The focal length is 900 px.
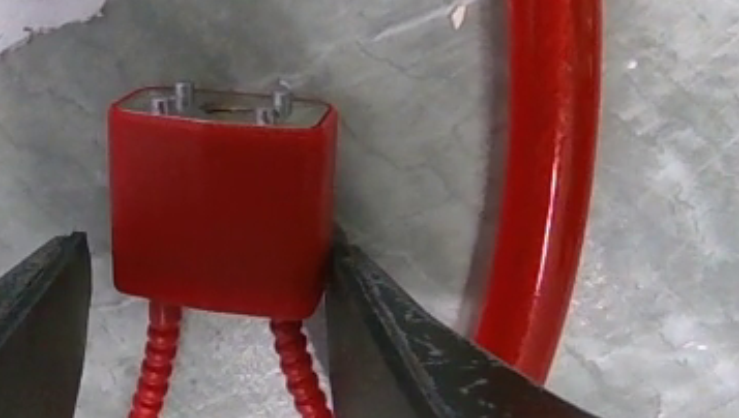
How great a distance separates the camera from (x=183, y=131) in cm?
12.6

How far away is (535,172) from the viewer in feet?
0.46

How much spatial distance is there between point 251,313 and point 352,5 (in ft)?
0.16

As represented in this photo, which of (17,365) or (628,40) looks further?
(628,40)

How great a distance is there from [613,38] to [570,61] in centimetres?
1.1

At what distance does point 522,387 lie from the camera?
0.302ft

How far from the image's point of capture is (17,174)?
0.15 m

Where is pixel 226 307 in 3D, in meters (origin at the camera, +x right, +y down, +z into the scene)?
(-0.022, 0.015, 0.136)

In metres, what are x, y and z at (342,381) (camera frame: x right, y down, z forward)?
(-0.004, 0.025, 0.130)

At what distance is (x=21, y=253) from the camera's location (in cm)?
15.4

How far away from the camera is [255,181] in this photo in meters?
0.13

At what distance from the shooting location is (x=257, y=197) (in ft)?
0.42

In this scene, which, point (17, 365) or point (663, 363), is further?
point (663, 363)

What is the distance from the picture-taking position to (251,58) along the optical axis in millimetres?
142

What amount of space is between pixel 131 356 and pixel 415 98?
70mm

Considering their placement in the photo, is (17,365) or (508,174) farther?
(508,174)

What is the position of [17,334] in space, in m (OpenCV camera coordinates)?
(-0.040, 0.014, 0.099)

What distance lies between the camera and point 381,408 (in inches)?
3.74

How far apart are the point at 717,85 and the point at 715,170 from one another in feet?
0.04

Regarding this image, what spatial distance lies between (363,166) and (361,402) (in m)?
0.05

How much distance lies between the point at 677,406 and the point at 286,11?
0.309ft
